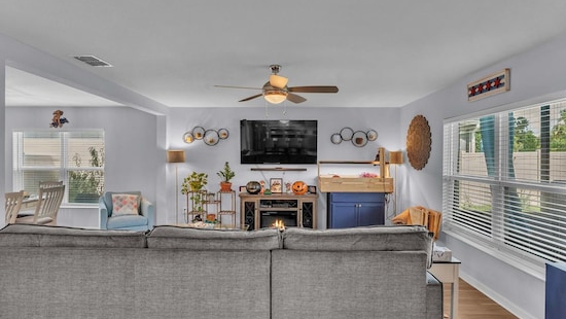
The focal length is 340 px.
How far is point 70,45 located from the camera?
2.84 meters

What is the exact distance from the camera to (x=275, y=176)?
628 cm

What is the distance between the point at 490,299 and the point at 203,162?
15.6 feet

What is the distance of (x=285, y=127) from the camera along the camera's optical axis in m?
6.09

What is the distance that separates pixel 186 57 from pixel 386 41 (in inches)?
69.1

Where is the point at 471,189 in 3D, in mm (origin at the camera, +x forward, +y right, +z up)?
(3917, 2161, -349)

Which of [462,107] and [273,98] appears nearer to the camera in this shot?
[273,98]

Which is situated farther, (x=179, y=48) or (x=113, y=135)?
(x=113, y=135)

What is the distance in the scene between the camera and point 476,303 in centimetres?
332

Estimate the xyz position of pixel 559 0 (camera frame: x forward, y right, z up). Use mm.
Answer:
(2024, 1619, 931)

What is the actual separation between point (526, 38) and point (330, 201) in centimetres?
377

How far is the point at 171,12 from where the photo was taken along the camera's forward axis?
2187mm

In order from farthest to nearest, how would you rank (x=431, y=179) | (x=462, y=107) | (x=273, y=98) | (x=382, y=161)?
(x=382, y=161) → (x=431, y=179) → (x=462, y=107) → (x=273, y=98)

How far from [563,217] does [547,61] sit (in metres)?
1.24

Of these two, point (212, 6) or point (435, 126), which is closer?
point (212, 6)

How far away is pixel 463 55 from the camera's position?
306 centimetres

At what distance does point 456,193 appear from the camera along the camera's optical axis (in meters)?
4.27

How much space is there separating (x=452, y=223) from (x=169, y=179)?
4.62 meters

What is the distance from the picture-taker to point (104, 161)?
618cm

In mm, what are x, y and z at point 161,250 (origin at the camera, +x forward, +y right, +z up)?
(2030, -732, -547)

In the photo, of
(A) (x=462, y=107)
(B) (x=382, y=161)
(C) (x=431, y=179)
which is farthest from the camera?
(B) (x=382, y=161)

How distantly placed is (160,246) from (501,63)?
340cm

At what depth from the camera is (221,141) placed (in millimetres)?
6268
